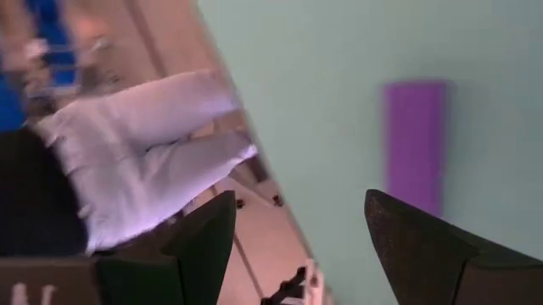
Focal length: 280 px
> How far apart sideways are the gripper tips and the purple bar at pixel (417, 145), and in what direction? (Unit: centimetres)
5.8 cm right
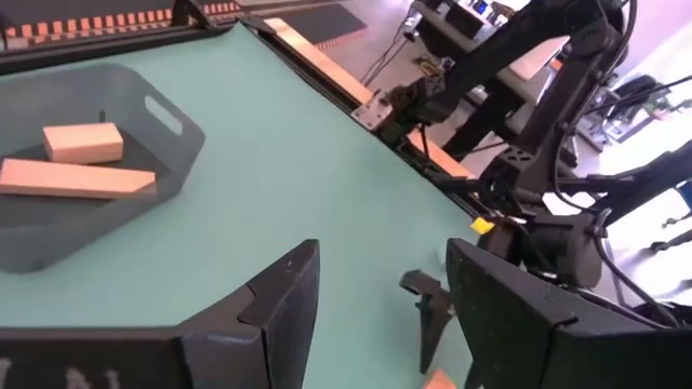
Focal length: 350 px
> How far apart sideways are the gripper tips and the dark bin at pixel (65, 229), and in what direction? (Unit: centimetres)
23.9 cm left
